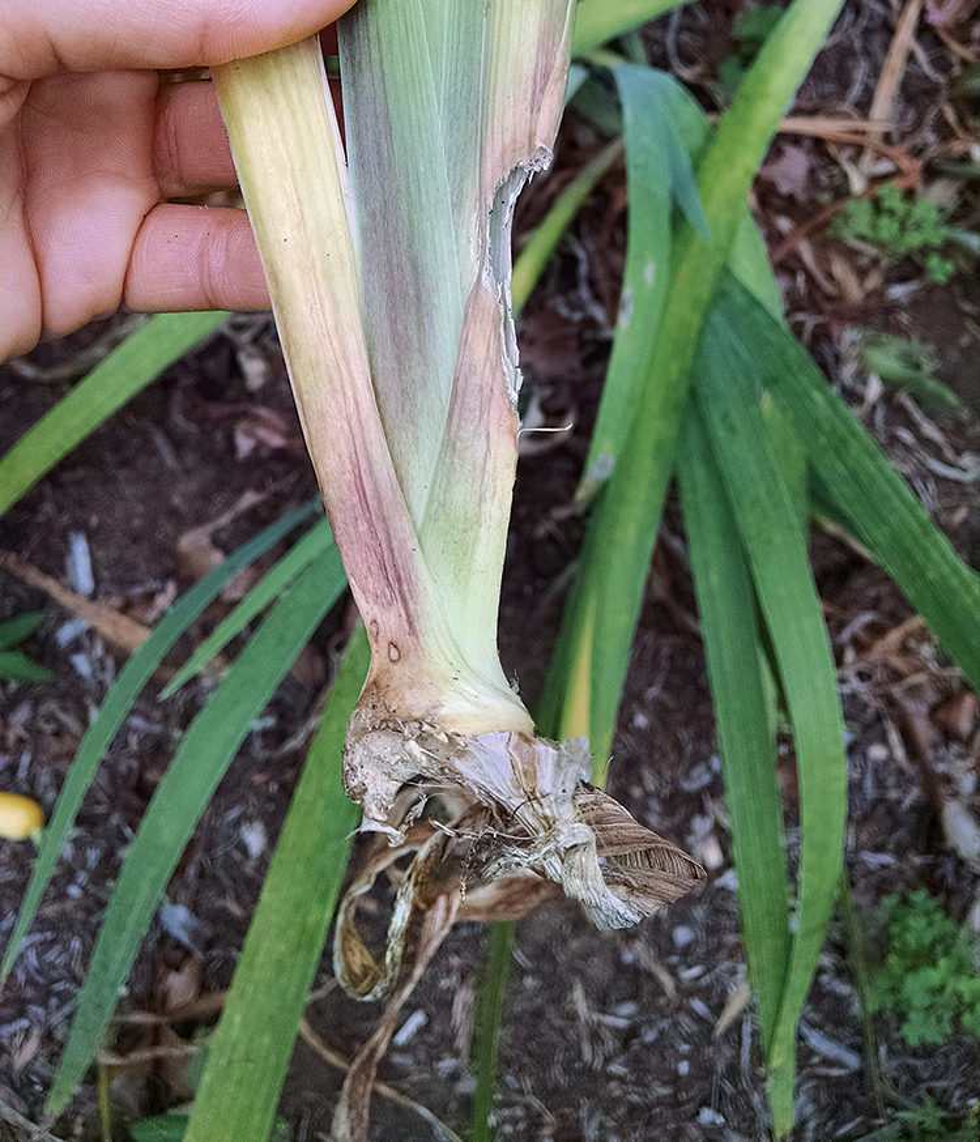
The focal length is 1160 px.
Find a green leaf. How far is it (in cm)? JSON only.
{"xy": [788, 639], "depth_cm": 30.8}
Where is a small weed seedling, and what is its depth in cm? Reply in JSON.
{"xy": [899, 229], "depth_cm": 41.3}
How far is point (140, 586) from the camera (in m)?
0.401
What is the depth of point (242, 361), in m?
0.411
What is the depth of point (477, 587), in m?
0.237
